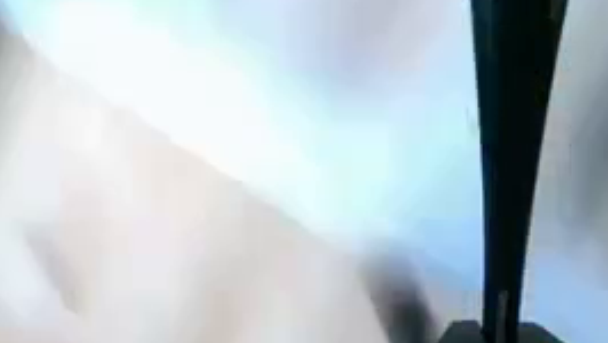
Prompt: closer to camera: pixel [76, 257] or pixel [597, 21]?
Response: pixel [597, 21]

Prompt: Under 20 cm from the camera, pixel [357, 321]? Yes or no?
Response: no

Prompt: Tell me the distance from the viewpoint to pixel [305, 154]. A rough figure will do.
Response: 28 cm

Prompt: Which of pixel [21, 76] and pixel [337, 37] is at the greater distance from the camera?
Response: pixel [21, 76]

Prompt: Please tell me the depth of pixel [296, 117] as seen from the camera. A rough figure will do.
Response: 28 cm

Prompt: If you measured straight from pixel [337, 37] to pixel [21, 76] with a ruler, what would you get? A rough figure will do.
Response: 15 cm

